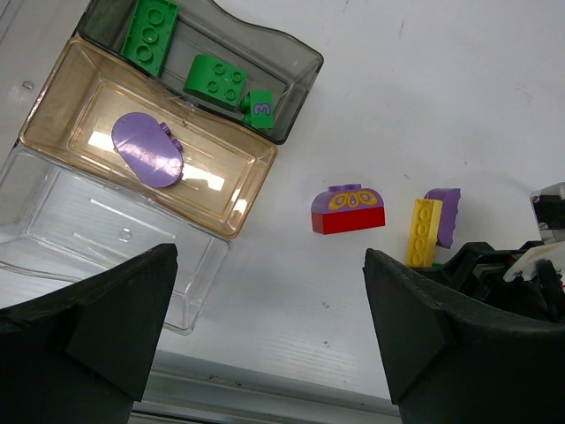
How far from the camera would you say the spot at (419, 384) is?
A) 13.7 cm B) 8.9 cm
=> B
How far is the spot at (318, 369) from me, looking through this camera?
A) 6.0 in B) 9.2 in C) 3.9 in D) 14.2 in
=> D
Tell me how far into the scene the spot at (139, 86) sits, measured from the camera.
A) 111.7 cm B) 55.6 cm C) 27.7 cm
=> C
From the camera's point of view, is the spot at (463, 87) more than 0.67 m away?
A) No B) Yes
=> A
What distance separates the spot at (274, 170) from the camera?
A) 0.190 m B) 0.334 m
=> B
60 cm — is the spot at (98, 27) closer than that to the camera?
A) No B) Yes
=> B
